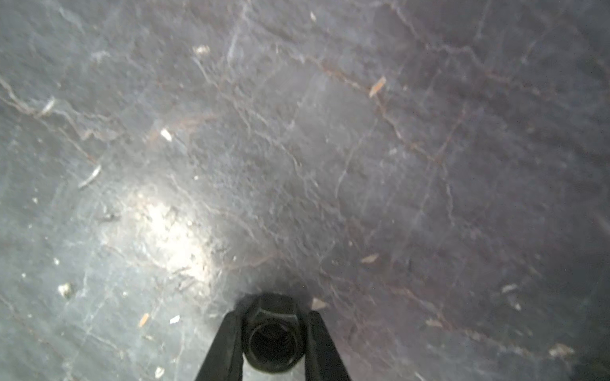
**What's the spatial distance between pixel <420, 52> and the black nut seen at <272, 343>? Answer in meters. No need to be exact.**
0.10

**Is pixel <291, 64> out past 0.06m from the camera? Answer yes or no.**
Yes.

**Need depth of the black nut seen at <272, 343> from the camera. Answer in meters. No need to be exact.**
0.09

**What distance separates pixel <420, 52> from the camera? Answer in meters. No need to be exact.**
0.09

**For this image, determine the depth of pixel <102, 112>. Answer in meters. No need to be exact.**
0.08

**How far away does pixel <221, 208> sit from the point where this was shot? Answer in meters. No need to be exact.**
0.09

**I'd like the distance from the camera to pixel <167, 165>. Answer in meters. No need to be exact.**
0.09

